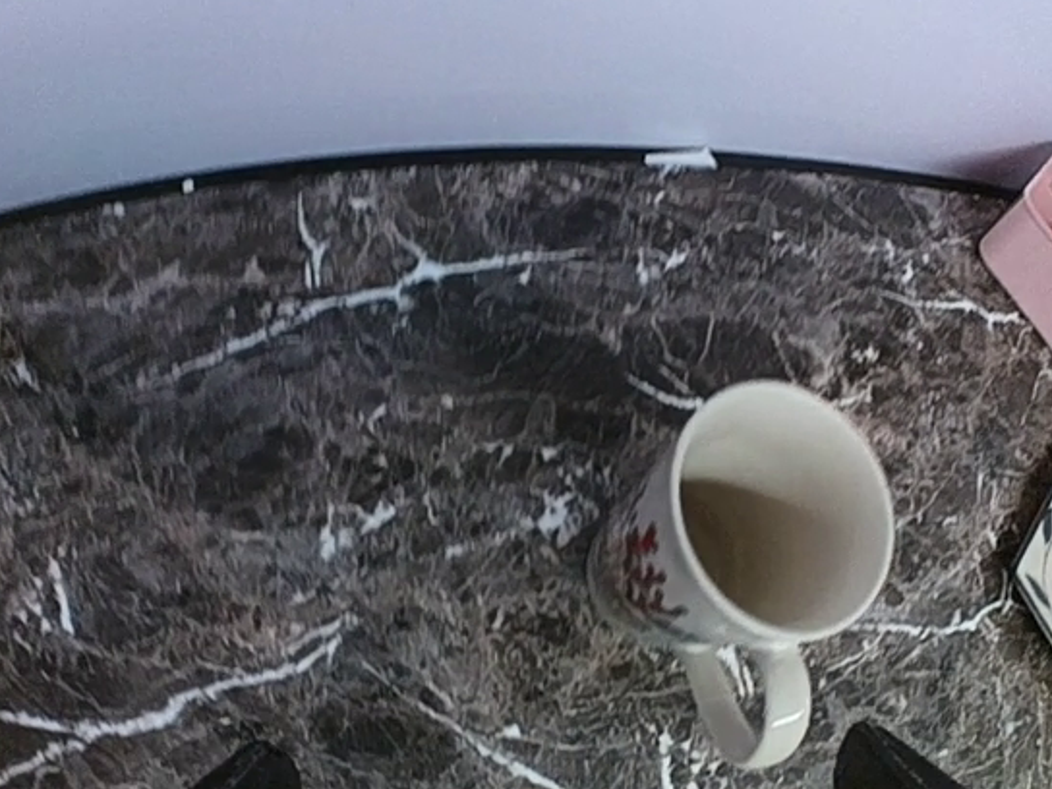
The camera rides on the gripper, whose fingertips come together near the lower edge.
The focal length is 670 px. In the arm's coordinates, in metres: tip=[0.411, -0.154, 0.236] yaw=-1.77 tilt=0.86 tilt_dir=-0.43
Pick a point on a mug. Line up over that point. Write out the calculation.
Mug: pixel (753, 542)
Where the gripper would land: (450, 729)
Gap right in the image ≈ 0.129 m
Gap up in the image ≈ 0.082 m
Image right, in the arm's axes = (cos(yaw), sin(yaw)) = (cos(-1.77), sin(-1.77)) = (-0.198, -0.980)
Image up, in the arm's axes = (-sin(yaw), cos(yaw)) = (0.980, -0.198)
Move = gap right · image right + gap up · image up = 0.129 · (-0.198, -0.980) + 0.082 · (0.980, -0.198) = (0.055, -0.143) m
Target = tip + move = (0.411, -0.154) + (0.055, -0.143) = (0.466, -0.297) m
Distance to move = √(0.055² + (-0.143)²) = 0.153 m
Lined up to begin with (within 0.02 m)? 0.153 ≥ 0.02, so no
